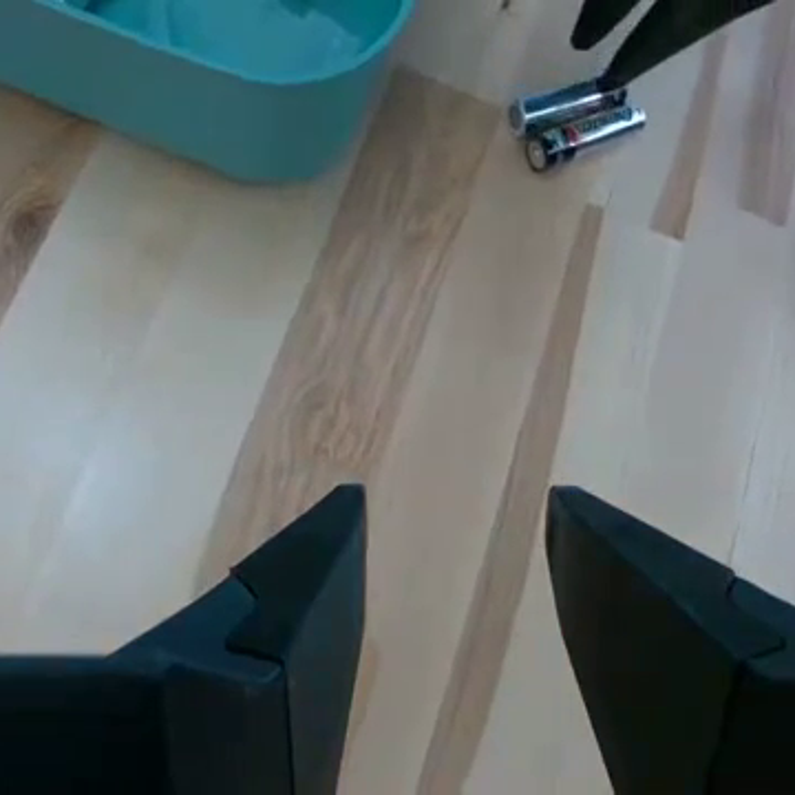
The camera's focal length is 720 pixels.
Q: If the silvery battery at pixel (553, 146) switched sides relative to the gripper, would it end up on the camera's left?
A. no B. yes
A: B.
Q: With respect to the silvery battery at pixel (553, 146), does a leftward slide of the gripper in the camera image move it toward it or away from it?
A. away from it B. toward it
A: A.
